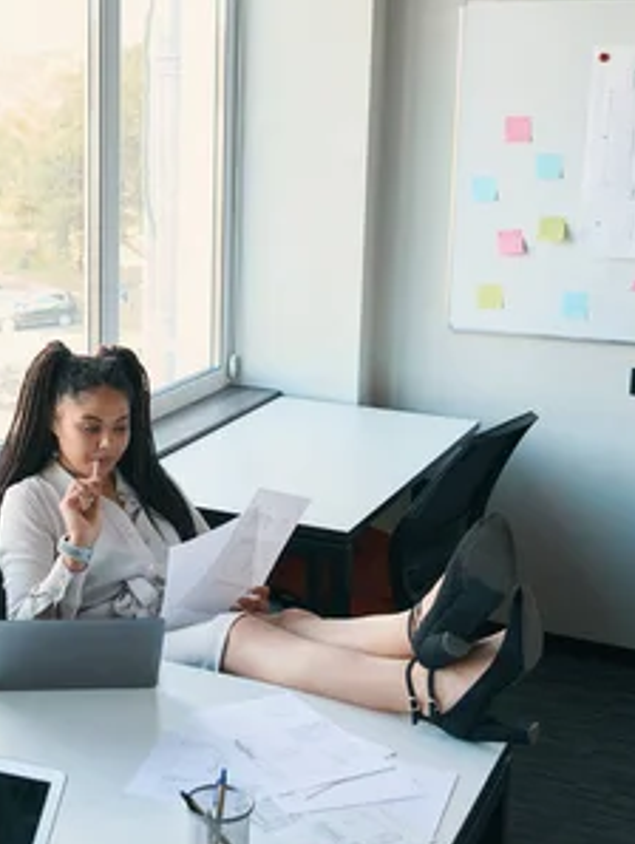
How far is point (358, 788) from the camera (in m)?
1.900
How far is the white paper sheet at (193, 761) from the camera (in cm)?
197.4
